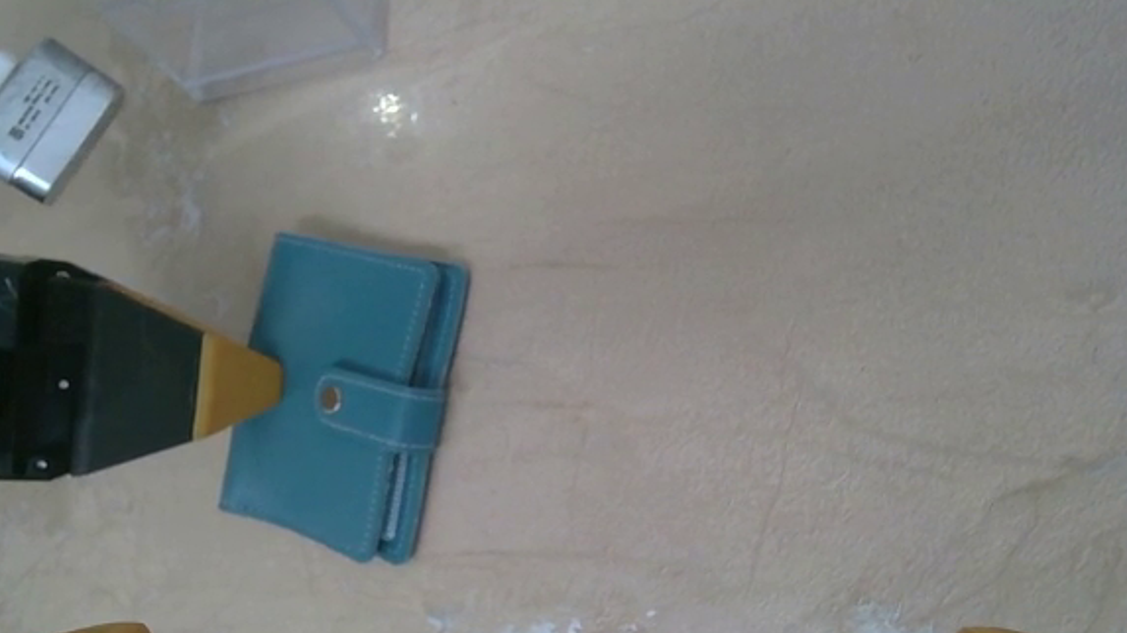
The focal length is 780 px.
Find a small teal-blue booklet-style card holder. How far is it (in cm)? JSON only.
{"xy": [360, 323], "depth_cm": 26.2}
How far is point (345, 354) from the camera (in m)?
0.264
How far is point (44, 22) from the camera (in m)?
0.397
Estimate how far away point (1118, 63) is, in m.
0.176
